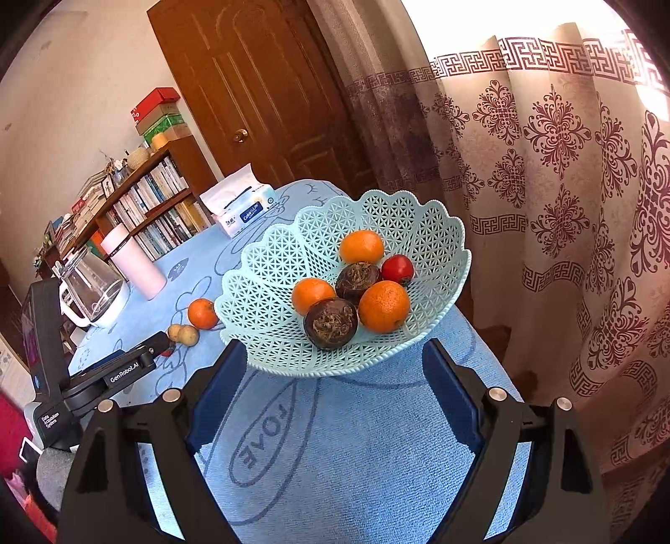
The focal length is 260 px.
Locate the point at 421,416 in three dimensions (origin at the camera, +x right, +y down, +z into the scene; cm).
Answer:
(5.3, 8.5, 13.0)

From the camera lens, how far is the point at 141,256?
40.6cm

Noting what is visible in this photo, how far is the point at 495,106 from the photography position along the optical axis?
0.371 meters

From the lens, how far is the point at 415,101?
2.272ft

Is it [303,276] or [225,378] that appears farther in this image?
[303,276]

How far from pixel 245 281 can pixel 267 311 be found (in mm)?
38

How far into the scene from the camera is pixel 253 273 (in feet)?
0.843

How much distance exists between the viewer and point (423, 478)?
9.8cm

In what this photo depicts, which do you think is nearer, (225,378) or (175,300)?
(225,378)

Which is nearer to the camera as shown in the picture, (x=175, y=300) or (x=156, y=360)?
(x=156, y=360)

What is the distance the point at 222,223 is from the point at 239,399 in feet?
1.146

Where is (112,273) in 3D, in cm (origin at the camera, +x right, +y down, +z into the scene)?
(-55.8, -0.3, 47.5)

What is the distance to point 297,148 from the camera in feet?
3.945

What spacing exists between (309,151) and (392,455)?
132.9 cm

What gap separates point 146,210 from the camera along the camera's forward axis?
46.22 inches

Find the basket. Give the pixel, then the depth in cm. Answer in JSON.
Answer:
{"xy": [271, 310], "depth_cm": 24.0}

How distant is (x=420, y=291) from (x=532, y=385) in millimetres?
681

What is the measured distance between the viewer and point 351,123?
1130mm
